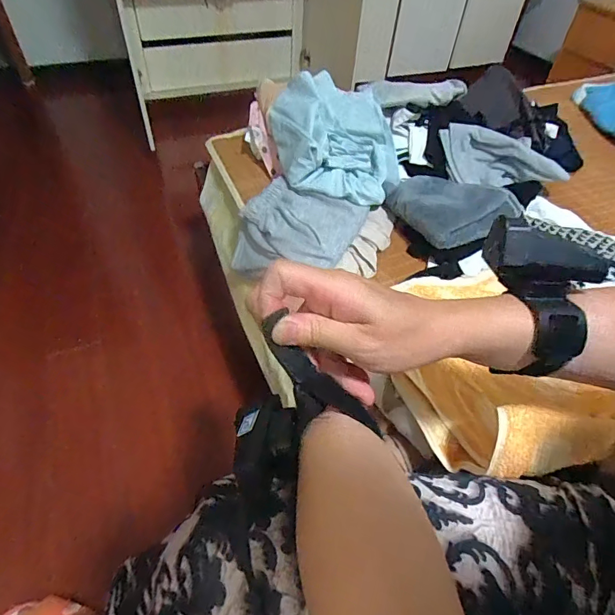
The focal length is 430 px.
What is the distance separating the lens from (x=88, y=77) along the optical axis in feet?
6.838

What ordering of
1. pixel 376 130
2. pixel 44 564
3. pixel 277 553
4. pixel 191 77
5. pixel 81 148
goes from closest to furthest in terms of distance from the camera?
pixel 277 553
pixel 376 130
pixel 44 564
pixel 191 77
pixel 81 148

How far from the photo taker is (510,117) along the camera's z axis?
2.997 ft

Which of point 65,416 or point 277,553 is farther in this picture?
point 65,416

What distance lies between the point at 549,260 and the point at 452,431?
213 mm

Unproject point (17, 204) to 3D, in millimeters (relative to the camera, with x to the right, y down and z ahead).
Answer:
(-1598, -570, 2356)

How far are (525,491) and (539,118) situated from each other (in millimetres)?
903

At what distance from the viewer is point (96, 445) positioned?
0.983 metres

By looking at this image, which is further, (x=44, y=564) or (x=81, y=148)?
(x=81, y=148)

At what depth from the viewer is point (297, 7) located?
5.783 ft

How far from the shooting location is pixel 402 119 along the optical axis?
2.735 ft

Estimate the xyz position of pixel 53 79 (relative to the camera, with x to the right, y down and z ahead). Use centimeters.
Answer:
(-123.0, -110.5, 206.7)

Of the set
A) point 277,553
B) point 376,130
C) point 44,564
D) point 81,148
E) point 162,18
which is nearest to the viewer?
point 277,553

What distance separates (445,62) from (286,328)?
2.381 m

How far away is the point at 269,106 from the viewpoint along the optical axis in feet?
2.872

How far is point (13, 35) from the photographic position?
74.33 inches

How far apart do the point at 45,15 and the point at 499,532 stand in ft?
8.031

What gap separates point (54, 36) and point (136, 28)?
56.4 cm

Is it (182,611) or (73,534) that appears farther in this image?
(73,534)

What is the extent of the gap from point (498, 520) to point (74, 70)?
250.7cm

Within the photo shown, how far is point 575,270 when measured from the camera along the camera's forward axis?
0.938 ft

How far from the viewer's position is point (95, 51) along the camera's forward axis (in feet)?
6.540

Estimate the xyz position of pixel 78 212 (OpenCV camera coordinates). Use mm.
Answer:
(-1200, -498, 2232)
